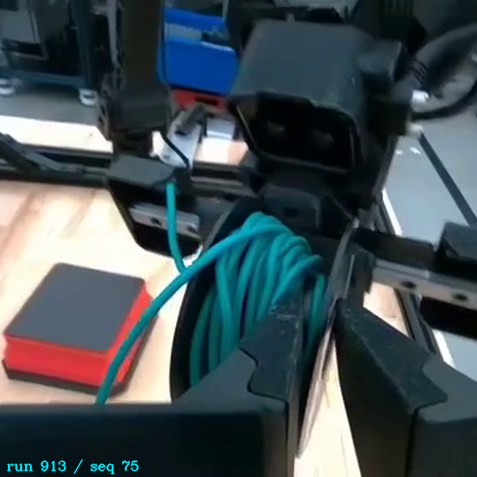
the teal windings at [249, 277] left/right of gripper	left
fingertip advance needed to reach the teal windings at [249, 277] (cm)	2
